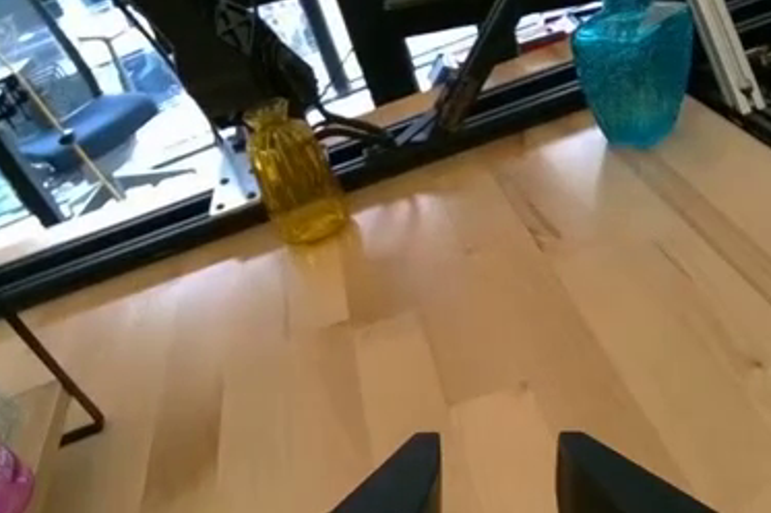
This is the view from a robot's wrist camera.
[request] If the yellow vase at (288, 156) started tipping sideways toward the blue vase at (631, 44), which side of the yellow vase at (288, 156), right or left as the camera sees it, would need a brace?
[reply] Right.
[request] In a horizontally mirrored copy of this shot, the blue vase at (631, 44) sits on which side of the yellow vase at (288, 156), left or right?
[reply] Left.
